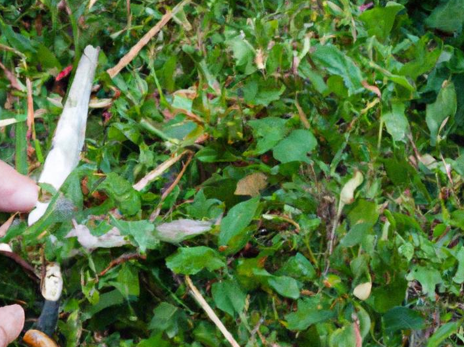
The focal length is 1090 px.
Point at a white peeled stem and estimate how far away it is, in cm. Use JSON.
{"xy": [69, 131], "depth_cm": 67.4}
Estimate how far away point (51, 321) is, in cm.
65.0
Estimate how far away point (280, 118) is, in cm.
67.2
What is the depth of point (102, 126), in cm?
69.7
